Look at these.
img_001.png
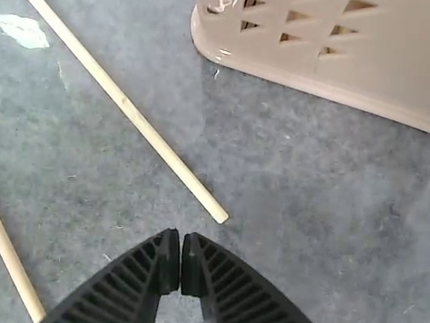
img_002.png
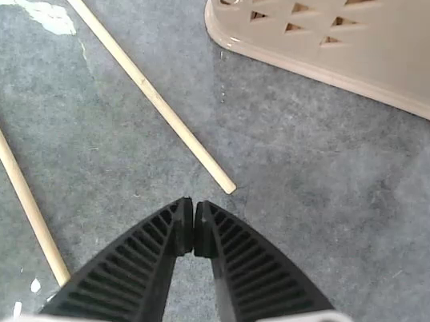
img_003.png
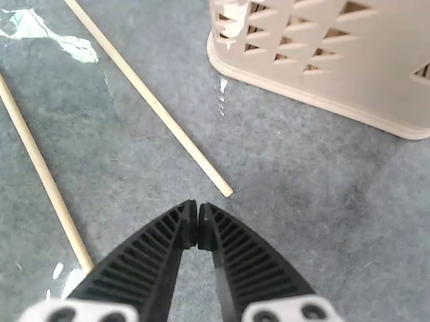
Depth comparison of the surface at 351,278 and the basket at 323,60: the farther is the surface at 351,278.
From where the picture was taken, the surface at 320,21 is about 0.11 m away.
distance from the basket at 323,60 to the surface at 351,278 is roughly 0.12 m
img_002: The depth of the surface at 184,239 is 0.12 m.
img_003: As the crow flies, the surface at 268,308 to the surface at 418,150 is 0.16 m.
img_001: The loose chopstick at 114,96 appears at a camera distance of 0.19 m.
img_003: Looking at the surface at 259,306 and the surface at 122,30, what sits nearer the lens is the surface at 259,306.
